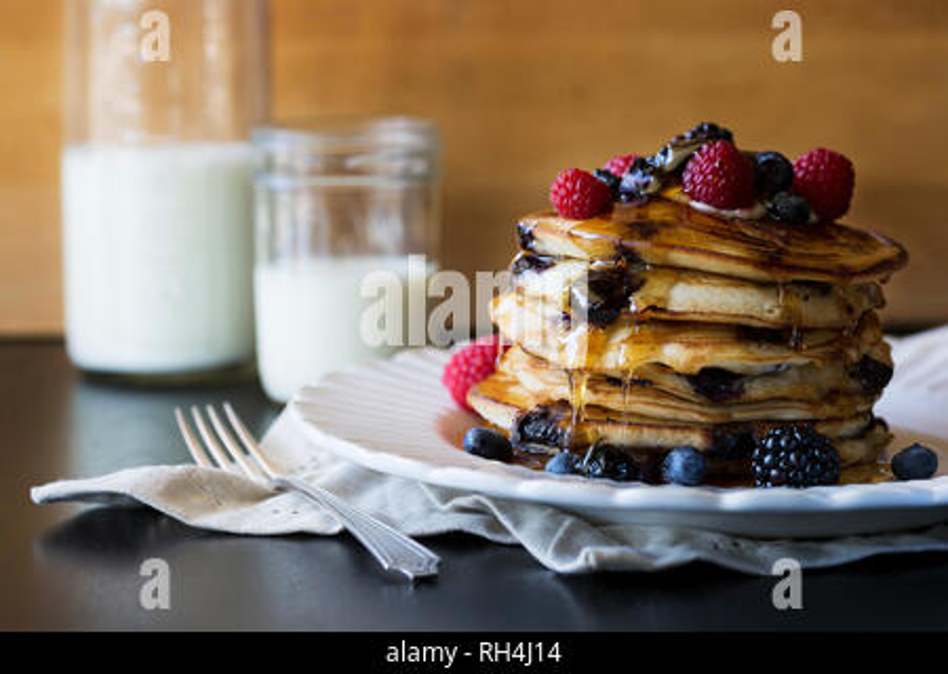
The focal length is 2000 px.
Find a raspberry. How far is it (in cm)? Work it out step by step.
Pixel: (470, 367)
Endpoints: (451, 397), (496, 335)
Size in the image = √((496 − 451)² + (397 − 335)²) = 77 px
Physical size ≈ 2.4 cm
Depth = focal length × physical size ÷ size in the image = 2000 × 2.4 ÷ 77 = 62.3 cm
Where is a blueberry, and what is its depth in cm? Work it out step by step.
Pixel: (607, 464)
Endpoints: (584, 458), (635, 470)
Size in the image = √((635 − 584)² + (470 − 458)²) = 52 px
Physical size ≈ 1.4 cm
Depth = focal length × physical size ÷ size in the image = 2000 × 1.4 ÷ 52 = 53.8 cm
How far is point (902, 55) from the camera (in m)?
0.849
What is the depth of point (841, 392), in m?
0.564
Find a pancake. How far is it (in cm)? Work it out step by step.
Pixel: (649, 432)
Endpoints: (468, 403), (881, 445)
Size in the image = √((881 − 468)² + (445 − 403)²) = 415 px
Physical size ≈ 11.6 cm
Depth = focal length × physical size ÷ size in the image = 2000 × 11.6 ÷ 415 = 55.9 cm
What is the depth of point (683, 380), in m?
0.548
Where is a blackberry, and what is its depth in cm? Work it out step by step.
Pixel: (795, 458)
Endpoints: (751, 458), (837, 460)
Size in the image = √((837 − 751)² + (460 − 458)²) = 86 px
Physical size ≈ 2.3 cm
Depth = focal length × physical size ÷ size in the image = 2000 × 2.3 ÷ 86 = 53.5 cm
